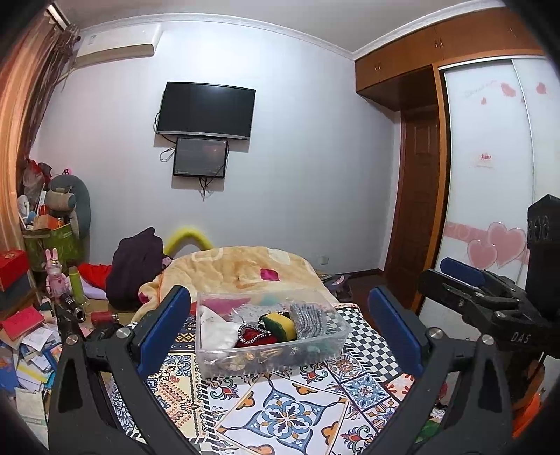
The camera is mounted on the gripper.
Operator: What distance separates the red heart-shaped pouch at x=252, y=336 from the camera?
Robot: Approximately 0.33 meters
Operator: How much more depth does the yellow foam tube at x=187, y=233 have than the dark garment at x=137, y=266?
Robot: Approximately 0.81 meters
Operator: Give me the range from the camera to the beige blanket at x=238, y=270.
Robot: Approximately 0.91 meters
